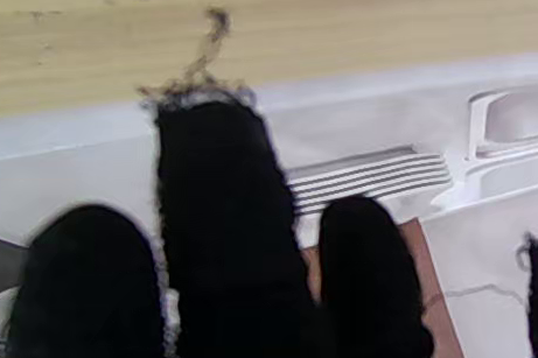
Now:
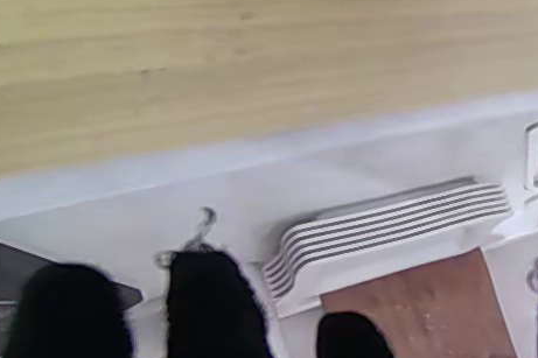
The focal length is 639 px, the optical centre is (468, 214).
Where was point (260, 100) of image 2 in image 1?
[177, 55]
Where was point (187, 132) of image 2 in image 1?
[98, 87]
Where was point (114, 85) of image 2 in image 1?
[3, 28]
